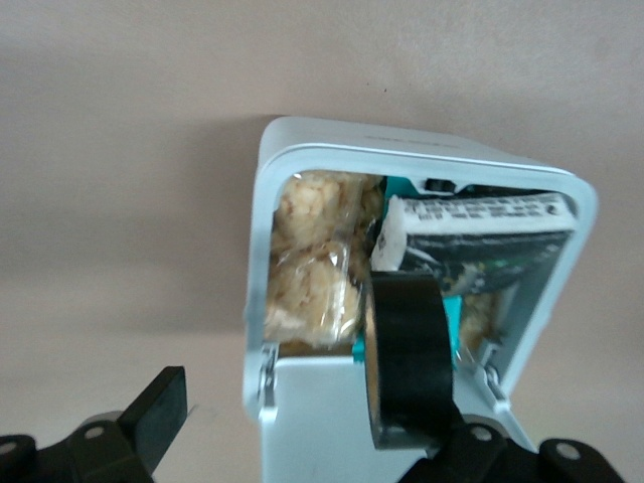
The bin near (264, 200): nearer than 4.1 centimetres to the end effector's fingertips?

No.

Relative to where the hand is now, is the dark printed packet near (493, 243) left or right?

From what I can see, right.

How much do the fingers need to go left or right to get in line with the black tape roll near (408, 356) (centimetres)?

My estimate is 3.4 centimetres to the right.

